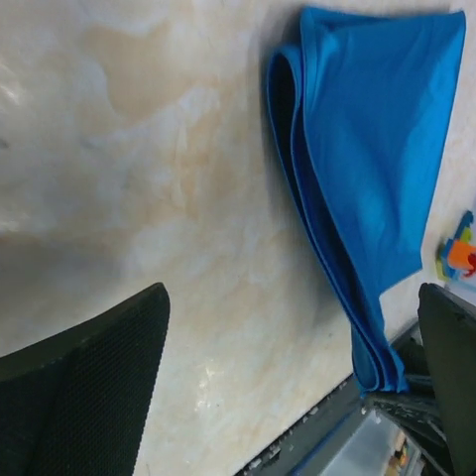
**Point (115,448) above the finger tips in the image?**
no

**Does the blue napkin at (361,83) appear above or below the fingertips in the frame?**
above

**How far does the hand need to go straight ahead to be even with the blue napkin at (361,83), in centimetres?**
about 15.2 centimetres

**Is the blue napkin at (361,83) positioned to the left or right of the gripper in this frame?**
right

